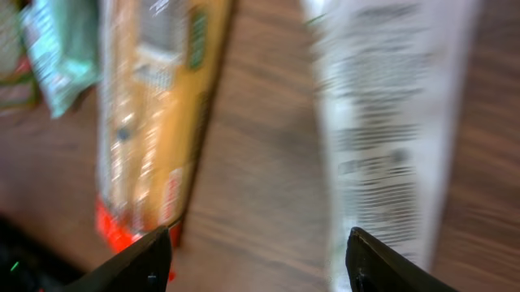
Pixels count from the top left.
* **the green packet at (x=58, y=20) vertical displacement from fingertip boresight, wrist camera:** Up: 0.074 m
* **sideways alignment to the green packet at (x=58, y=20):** Left: 0.109 m
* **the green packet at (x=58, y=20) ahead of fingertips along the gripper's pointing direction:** 0.086 m
